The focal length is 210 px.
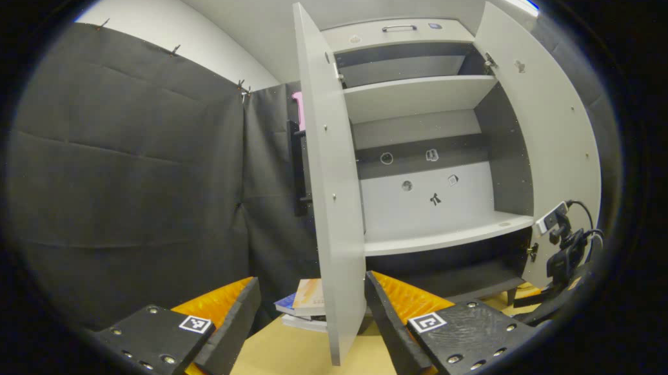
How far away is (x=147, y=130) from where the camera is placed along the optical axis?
0.601 meters

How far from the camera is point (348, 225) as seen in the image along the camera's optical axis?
0.320 m

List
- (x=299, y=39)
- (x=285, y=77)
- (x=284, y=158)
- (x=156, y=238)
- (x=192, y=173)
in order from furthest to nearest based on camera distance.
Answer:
(x=285, y=77) > (x=284, y=158) > (x=192, y=173) > (x=156, y=238) > (x=299, y=39)

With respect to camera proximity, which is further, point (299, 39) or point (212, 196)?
point (212, 196)

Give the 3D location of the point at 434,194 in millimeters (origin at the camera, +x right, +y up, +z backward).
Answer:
(361, -32, -680)

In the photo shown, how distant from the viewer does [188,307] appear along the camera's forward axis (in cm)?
7.7

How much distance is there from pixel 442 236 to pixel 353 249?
10.63 inches

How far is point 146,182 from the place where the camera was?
0.598 meters

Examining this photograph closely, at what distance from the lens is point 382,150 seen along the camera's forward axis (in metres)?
0.729

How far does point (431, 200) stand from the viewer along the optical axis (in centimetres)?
68.2

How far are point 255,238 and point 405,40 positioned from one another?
1.298m

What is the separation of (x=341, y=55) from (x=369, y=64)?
12.1 cm

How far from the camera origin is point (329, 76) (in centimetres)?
36.6

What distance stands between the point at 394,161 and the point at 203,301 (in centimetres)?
71.8

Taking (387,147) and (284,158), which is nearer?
(387,147)

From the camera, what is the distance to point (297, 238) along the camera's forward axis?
43.37 inches

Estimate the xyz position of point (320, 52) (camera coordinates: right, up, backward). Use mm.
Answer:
(-17, 311, -336)

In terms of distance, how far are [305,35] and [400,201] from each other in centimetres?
63.6

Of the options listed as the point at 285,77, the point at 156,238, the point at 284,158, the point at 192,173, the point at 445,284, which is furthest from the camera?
the point at 285,77

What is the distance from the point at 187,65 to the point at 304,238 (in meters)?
1.375

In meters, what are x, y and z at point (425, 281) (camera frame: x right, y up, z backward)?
(0.299, -0.339, -0.545)

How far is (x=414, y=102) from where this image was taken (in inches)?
23.24

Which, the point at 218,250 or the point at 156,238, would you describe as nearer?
the point at 156,238
